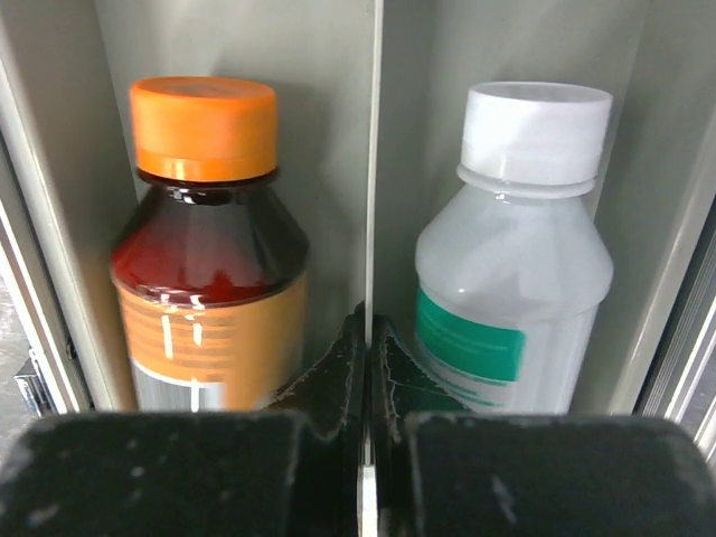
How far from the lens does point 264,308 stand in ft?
0.458

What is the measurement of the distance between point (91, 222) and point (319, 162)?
75 mm

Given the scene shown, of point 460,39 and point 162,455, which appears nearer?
point 162,455

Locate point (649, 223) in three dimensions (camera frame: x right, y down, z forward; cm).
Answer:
(9.0, -1.4, 14.5)

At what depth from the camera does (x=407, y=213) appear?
0.164 meters

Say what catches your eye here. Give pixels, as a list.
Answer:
- thin pale divider (374,168)
- orange cap (204,132)

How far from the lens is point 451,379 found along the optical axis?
13.2 centimetres

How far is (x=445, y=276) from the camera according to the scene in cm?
12.4

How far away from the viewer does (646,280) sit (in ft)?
0.480

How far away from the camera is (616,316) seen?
0.158 meters

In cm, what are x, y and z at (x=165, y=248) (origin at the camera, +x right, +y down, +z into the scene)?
(-5.2, -0.5, 13.3)

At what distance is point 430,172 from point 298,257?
52mm

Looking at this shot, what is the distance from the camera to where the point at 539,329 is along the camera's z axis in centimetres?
11.7

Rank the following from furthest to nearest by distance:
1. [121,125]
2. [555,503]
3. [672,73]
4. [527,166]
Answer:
[121,125] > [672,73] > [527,166] > [555,503]

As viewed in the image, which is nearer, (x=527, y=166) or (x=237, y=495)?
(x=237, y=495)

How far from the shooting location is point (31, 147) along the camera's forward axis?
13.5 centimetres

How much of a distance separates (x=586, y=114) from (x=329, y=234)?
0.319 feet
